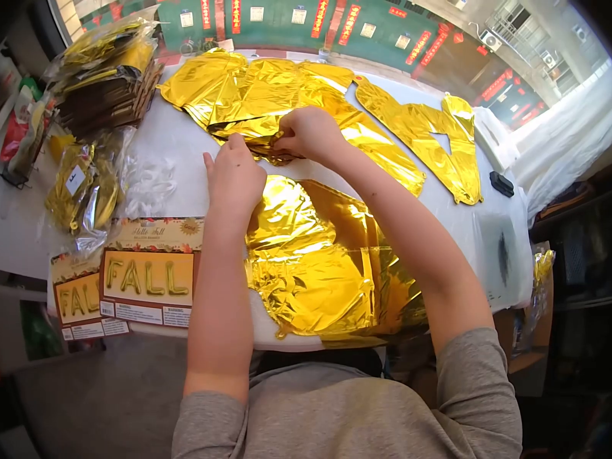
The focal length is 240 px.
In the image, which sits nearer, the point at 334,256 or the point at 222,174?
the point at 222,174

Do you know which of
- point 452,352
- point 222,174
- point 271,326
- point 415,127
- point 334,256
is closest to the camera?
point 452,352

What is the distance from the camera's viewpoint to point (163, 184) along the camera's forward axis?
0.329 meters

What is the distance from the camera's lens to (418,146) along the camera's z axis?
0.453 metres

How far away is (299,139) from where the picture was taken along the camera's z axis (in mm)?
316

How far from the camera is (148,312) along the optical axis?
274 millimetres

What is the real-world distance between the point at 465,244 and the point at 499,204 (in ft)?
0.758

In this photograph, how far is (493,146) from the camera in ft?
1.616

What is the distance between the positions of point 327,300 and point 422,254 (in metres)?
0.153

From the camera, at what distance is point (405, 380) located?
893mm

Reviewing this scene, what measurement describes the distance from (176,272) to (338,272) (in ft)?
0.789

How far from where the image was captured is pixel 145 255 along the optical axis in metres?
0.290

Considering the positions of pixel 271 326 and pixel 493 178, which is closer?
pixel 271 326

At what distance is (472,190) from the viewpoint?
450mm

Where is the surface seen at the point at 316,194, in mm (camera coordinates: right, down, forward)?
(19, -63, 428)

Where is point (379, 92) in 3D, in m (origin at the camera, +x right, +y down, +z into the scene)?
(0.176, -0.327, 0.473)

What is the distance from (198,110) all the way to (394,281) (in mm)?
467

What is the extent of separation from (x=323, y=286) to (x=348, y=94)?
0.408 meters

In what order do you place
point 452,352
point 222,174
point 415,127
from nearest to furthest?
point 452,352
point 222,174
point 415,127

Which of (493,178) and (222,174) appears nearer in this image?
(222,174)

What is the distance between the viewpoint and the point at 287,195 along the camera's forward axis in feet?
1.207

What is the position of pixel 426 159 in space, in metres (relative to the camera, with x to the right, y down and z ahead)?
(0.261, -0.155, 0.446)

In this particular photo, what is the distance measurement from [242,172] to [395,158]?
0.303 meters
